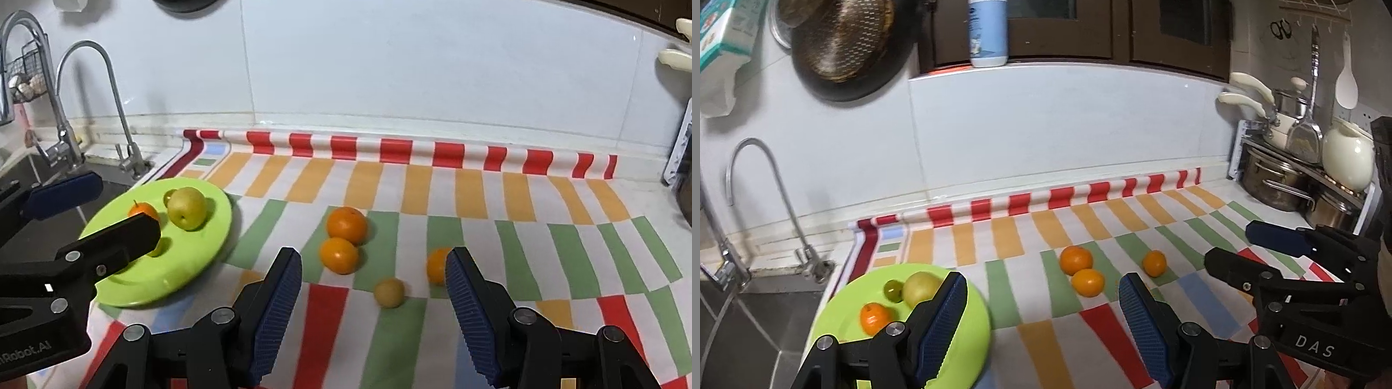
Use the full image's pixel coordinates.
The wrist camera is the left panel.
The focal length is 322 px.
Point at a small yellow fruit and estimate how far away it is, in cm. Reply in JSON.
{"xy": [388, 292], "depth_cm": 24.9}
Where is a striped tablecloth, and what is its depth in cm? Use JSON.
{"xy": [525, 226], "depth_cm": 33.9}
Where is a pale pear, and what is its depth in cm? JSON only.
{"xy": [187, 207], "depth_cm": 30.7}
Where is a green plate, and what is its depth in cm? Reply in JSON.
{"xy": [213, 226], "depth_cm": 32.1}
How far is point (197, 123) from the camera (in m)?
0.501
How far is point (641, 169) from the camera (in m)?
0.401
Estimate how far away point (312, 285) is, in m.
0.276
